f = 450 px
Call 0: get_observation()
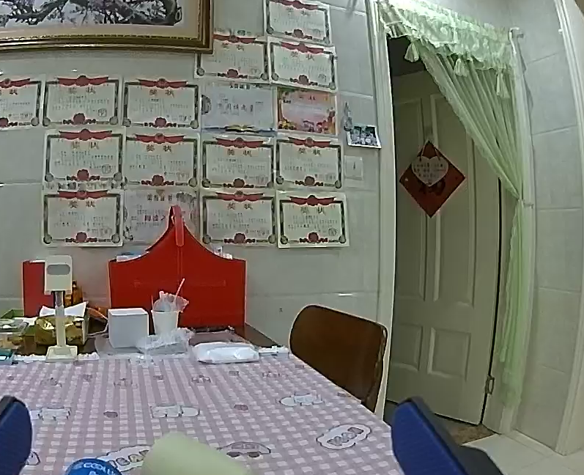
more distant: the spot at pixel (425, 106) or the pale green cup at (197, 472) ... the spot at pixel (425, 106)
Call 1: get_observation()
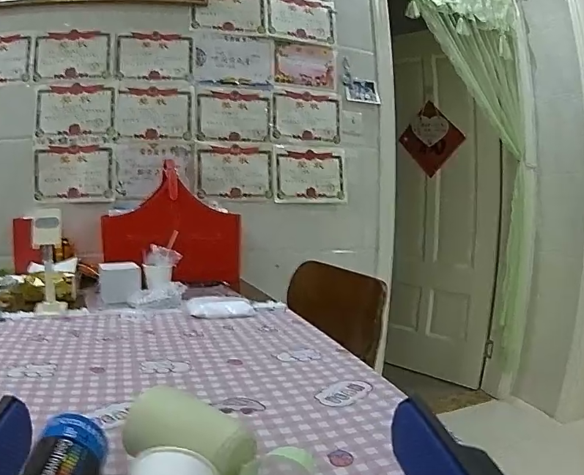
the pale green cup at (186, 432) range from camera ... 34 cm
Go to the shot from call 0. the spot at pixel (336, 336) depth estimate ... 116 cm
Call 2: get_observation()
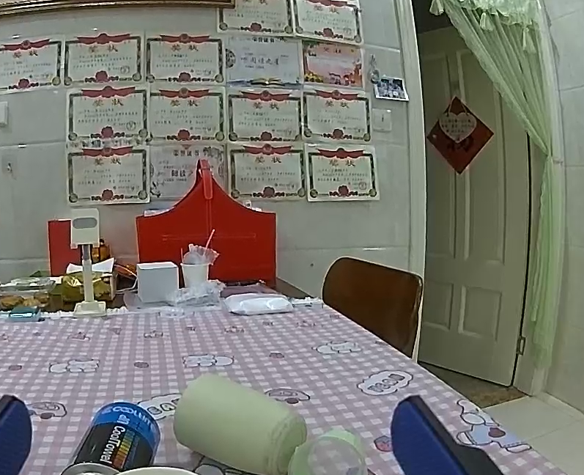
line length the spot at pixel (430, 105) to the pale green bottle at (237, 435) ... 252 cm
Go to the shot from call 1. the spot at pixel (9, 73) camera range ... 123 cm
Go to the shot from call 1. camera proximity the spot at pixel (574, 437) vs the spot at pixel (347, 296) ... the spot at pixel (347, 296)
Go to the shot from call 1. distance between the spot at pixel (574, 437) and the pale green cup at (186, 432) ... 216 cm
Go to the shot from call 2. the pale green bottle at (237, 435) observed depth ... 35 cm
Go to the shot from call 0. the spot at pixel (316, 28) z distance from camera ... 171 cm
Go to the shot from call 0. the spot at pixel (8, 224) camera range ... 130 cm
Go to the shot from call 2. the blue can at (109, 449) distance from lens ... 29 cm
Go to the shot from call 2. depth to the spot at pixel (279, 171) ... 158 cm
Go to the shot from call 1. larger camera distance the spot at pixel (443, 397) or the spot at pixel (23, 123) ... the spot at pixel (443, 397)
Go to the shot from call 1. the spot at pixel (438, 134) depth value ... 242 cm
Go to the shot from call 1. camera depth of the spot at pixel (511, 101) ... 198 cm
